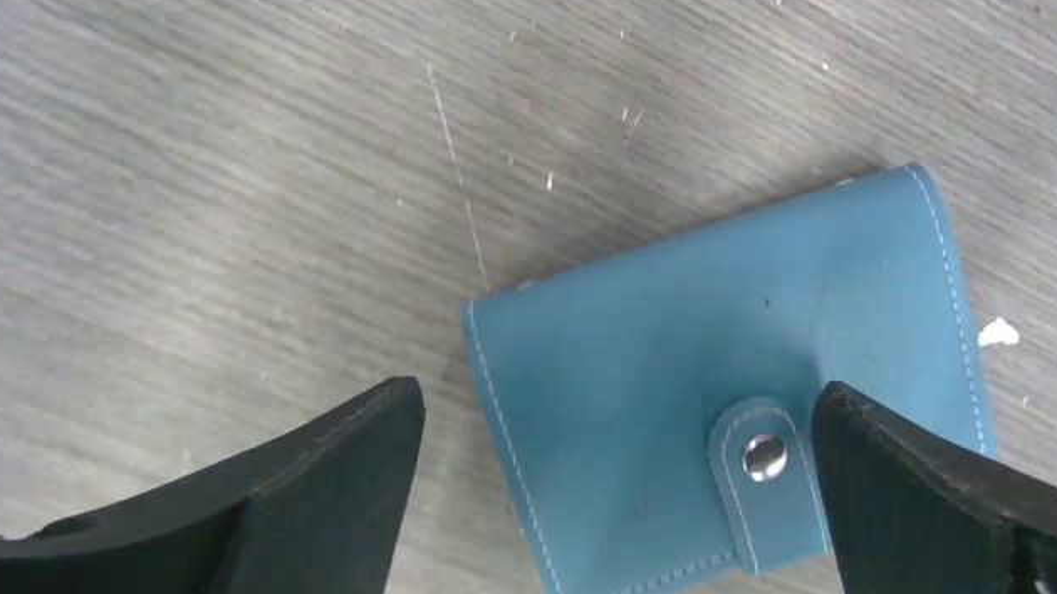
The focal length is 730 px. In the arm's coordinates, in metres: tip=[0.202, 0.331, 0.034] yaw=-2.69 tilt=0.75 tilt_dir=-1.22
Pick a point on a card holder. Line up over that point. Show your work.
Card holder: pixel (656, 359)
Spot straight below the gripper: (610, 397)
Offset right in the image ≈ 0.010 m
Offset up in the image ≈ 0.009 m
Image right, in the arm's axes = (cos(yaw), sin(yaw)) = (cos(-2.69), sin(-2.69)) = (-0.900, -0.436)
Image up, in the arm's axes = (-sin(yaw), cos(yaw)) = (0.436, -0.900)
Move = offset right × image right + offset up × image up = 0.010 × (-0.900, -0.436) + 0.009 × (0.436, -0.900) = (-0.005, -0.012) m
Goal = tip + move = (0.202, 0.331) + (-0.005, -0.012) = (0.197, 0.319) m
Distance to move = √((-0.005)² + (-0.012)²) = 0.013 m
Lined up before moving (within 0.02 m)? 0.013 < 0.02, so yes
